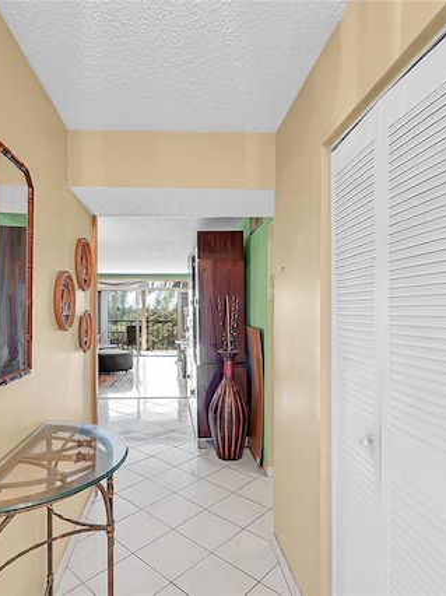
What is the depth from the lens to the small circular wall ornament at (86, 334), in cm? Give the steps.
Edge pixels: (85, 310), (84, 352)
Real span across the view ~ 29.0 cm
Span in pixels = sqrt((85 - 84)**2 + (352 - 310)**2) = 42 px
Focal length ~ 400 px
Distance = focal length * real span / span in pixels = 400 * 29.0 / 42 = 276.2 cm
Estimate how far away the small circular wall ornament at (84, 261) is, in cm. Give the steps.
Edge pixels: (83, 237), (84, 291)
Real span across the view ~ 35.7 cm
Span in pixels = sqrt((84 - 83)**2 + (291 - 237)**2) = 54 px
Distance = focal length * real span / span in pixels = 400 * 35.7 / 54 = 264.4 cm
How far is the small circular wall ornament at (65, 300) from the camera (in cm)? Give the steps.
Edge pixels: (64, 270), (64, 331)
Real span across the view ~ 32.6 cm
Span in pixels = 331 - 270 = 61 px
Distance = focal length * real span / span in pixels = 400 * 32.6 / 61 = 213.8 cm
